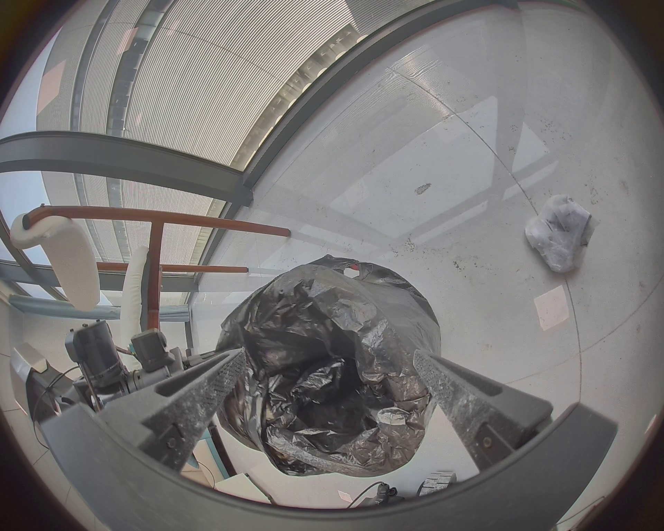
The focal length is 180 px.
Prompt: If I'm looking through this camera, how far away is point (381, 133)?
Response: Approximately 14.5in.

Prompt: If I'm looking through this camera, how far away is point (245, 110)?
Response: Approximately 20.6in.

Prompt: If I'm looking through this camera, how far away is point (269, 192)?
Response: Approximately 27.2in.

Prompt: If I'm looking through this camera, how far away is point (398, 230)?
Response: Approximately 13.6in.

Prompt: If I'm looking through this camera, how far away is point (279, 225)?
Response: Approximately 24.5in.

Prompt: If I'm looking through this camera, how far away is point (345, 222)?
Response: Approximately 17.1in.

